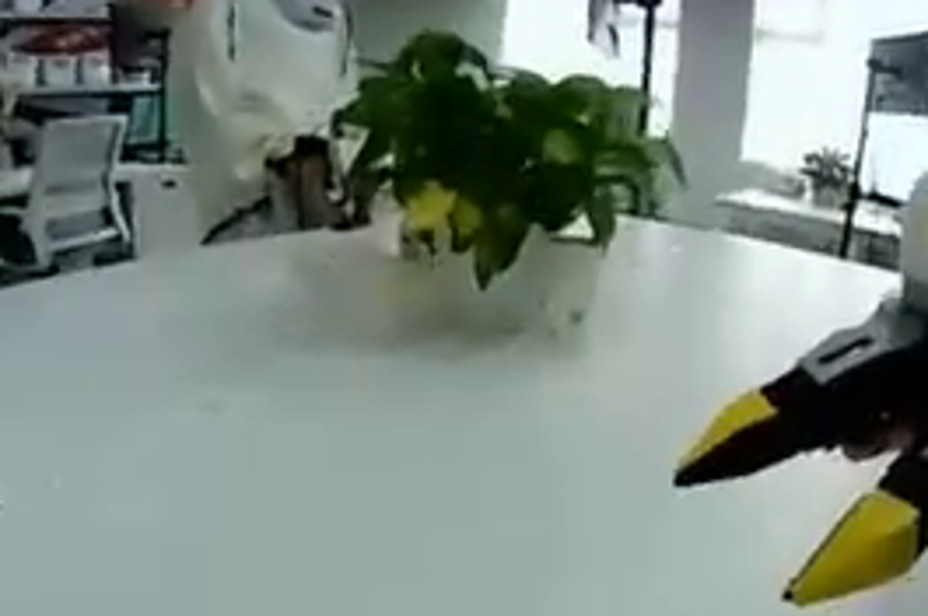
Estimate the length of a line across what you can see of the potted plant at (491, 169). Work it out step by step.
Real size ≈ 24.5 cm
Endpoints: (422, 267), (554, 82)
Size in pixels = √((554 - 422)² + (267 - 82)²) = 227 px
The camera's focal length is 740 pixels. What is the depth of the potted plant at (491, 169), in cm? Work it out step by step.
Distance = focal length × real size / size in pixels = 740 × 24.5 / 227 = 79.9 cm
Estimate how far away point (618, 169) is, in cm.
76.2
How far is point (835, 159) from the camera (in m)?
3.652
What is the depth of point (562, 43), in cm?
551.1
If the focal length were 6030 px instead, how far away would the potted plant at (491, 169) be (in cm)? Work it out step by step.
Distance = focal length × real size / size in pixels = 6030 × 24.5 / 227 = 650.8 cm
